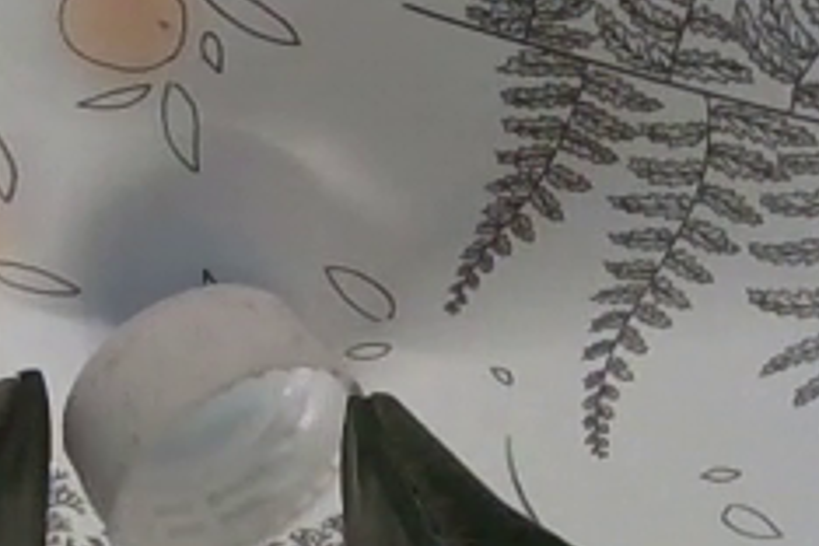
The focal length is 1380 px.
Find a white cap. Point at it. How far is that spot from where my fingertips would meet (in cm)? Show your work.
Where the fingertips would meet: at (193, 413), depth: about 14.9 cm
White cap: at (204, 400), depth: about 14.4 cm
Ahead = object depth - fingertip depth = 14.4 - 14.9 = -0.5 cm
Right of the fingertips: about 0.1 cm
Down from the fingertips: about -0.2 cm
Distance = sqrt(ahead^2 + right^2 + down^2) = sqrt((-0.5)^2 + 0.1^2 + (-0.2)^2) = 0.5 cm
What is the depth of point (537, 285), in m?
0.153
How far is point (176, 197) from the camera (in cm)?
15.0
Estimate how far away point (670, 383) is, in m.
0.159
